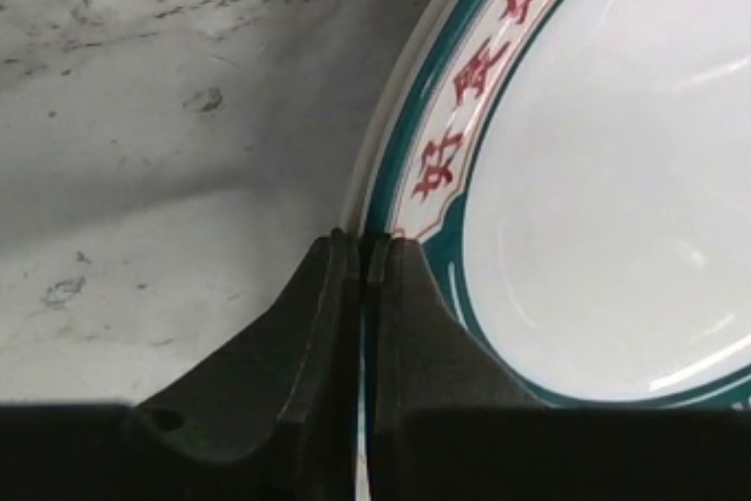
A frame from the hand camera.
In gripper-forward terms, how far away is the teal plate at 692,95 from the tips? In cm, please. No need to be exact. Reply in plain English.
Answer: The gripper's remaining advance to be level with the teal plate at 692,95 is 5 centimeters.
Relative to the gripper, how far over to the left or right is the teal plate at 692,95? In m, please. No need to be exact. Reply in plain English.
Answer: The arm's lateral step to align the jaws with the teal plate at 692,95 is 0.07 meters to the right.
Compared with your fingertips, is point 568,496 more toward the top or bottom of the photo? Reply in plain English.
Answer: Point 568,496 is closer to the bottom edge than the fingertips.
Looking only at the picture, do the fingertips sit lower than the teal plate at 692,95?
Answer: Yes.
